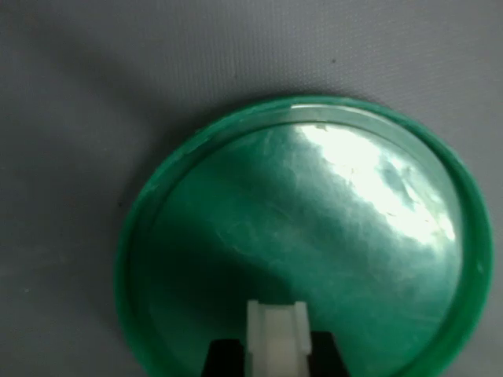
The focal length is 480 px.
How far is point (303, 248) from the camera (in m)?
0.116
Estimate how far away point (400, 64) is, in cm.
10.6
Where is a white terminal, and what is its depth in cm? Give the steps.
Location: (278, 335)
Edge pixels: (247, 338), (310, 338)
Apparent span = 310 - 247 = 63 px
True span ≈ 1.2 cm
Depth = focal length × true span / apparent span = 480 × 1.2 / 63 = 9.1 cm
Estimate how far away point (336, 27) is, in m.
0.102
